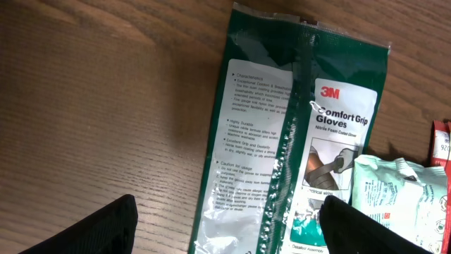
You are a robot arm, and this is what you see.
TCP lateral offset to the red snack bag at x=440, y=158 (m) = right 0.192
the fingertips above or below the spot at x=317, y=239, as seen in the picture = above
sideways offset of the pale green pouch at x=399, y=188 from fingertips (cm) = right 14.0
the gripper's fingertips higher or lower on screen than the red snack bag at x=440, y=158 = lower
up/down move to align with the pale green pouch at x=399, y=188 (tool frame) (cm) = down 5.1
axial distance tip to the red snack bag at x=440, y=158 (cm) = 10.0
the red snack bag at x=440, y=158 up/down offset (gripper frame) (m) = down 0.042
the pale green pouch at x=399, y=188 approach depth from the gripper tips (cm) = 7.2
